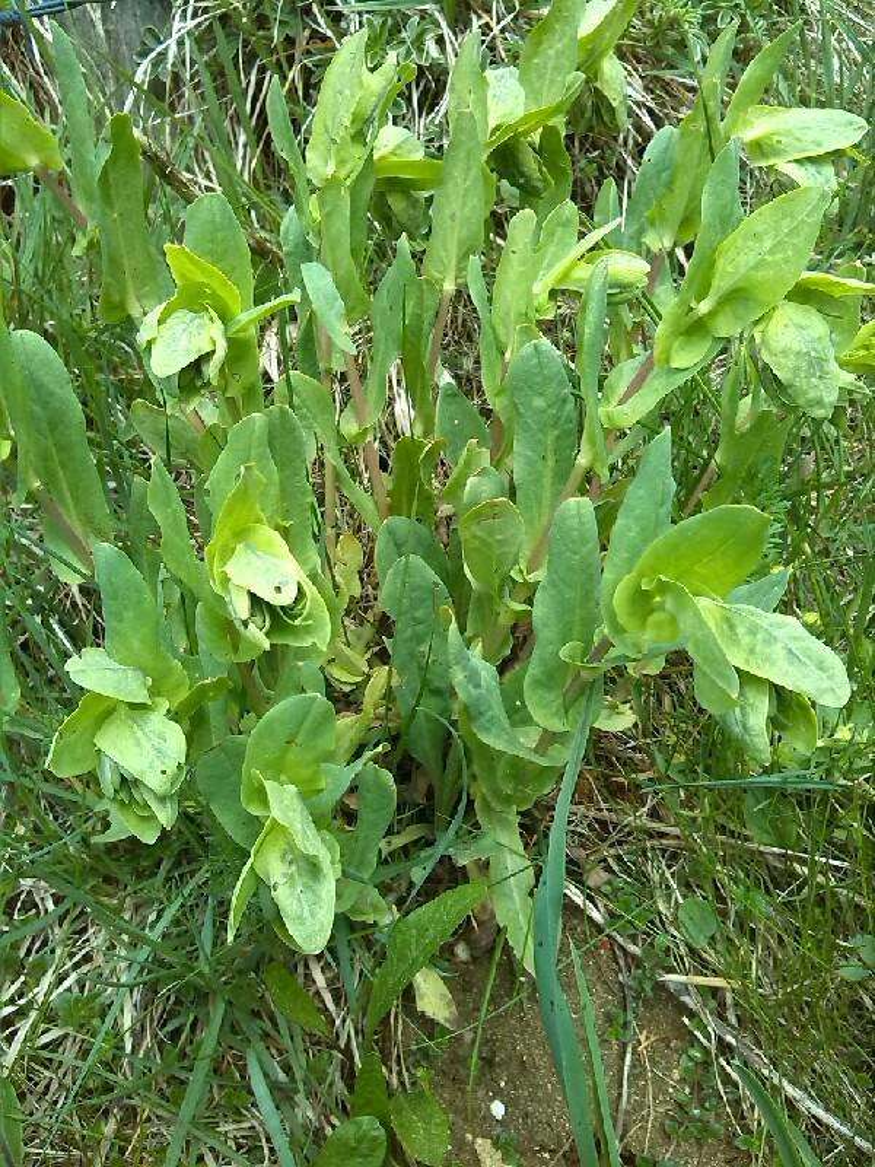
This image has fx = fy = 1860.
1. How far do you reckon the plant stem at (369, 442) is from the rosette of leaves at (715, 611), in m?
0.220 m.
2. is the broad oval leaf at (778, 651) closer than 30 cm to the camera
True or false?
False.
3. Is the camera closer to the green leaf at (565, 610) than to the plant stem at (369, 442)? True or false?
True.
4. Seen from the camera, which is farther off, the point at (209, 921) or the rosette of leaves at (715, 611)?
The point at (209, 921).
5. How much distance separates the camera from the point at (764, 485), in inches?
28.6 in.
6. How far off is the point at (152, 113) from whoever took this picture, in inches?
34.9 in.
